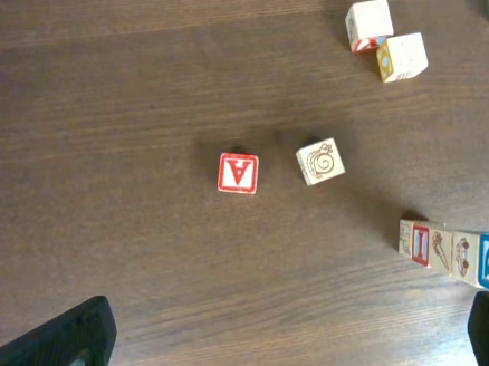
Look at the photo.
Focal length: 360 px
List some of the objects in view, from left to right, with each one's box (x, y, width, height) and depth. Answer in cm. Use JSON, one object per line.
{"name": "wooden alphabet block", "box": [218, 153, 41, 41], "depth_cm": 28.9}
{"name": "wooden alphabet block", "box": [296, 138, 49, 47], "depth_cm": 29.5}
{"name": "wooden alphabet block", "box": [376, 33, 53, 50], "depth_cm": 30.2}
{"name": "wooden alphabet block", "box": [399, 220, 15, 40], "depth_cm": 31.3}
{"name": "wooden alphabet block", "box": [412, 223, 19, 45], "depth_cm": 28.5}
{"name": "wooden alphabet block", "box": [429, 224, 24, 52], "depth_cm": 25.1}
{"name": "wooden alphabet block", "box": [451, 231, 29, 56], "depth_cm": 22.1}

